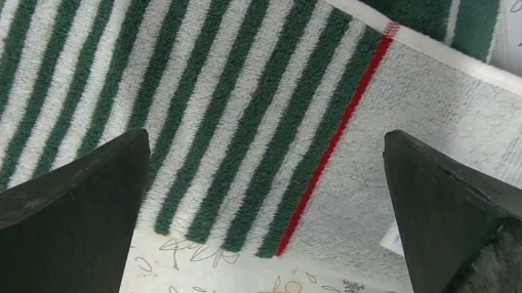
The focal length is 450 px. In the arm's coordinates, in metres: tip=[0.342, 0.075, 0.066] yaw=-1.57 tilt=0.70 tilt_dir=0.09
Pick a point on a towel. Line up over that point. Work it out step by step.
Towel: pixel (53, 19)
Spot straight below the gripper: (274, 105)
Gap right in the picture ≈ -0.101 m
Gap up in the picture ≈ 0.037 m
Picture right, in the arm's axes = (cos(yaw), sin(yaw)) = (cos(-1.57), sin(-1.57)) = (0.001, -1.000)
Picture up, in the arm's axes = (-sin(yaw), cos(yaw)) = (1.000, 0.001)
Move = gap right × picture right + gap up × picture up = -0.101 × (0.001, -1.000) + 0.037 × (1.000, 0.001) = (0.037, 0.101) m
Goal = tip + move = (0.342, 0.075) + (0.037, 0.101) = (0.379, 0.176) m
Distance to move = √(0.037² + 0.101²) = 0.108 m
Lined up before moving (within 0.02 m)? 0.108 ≥ 0.02, so no
